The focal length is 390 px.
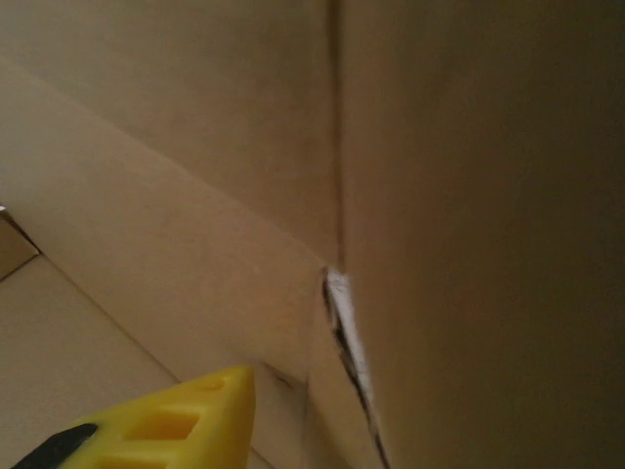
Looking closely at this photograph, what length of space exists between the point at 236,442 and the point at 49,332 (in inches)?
10.27

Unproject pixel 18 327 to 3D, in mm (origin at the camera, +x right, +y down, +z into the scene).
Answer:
(-210, 64, 272)

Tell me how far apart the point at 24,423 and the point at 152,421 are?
0.237 metres

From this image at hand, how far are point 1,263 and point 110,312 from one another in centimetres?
11.1

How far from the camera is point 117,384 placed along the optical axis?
9.71 inches

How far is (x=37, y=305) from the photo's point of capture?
0.924ft

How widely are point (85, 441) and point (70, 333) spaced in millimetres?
251

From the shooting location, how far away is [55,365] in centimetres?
25.5

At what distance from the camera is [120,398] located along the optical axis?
241mm

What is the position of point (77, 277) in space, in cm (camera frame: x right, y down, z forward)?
(-16.6, 2.8, 27.0)

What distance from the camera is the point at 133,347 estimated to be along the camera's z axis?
0.261 m

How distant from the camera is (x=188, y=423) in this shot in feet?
0.235

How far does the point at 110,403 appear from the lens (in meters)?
0.240

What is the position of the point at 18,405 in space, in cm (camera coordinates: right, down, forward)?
(-18.6, 10.7, 24.2)

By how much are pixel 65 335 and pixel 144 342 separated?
7.1 centimetres

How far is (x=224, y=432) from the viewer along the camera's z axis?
65 millimetres

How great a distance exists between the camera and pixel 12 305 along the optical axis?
282 mm
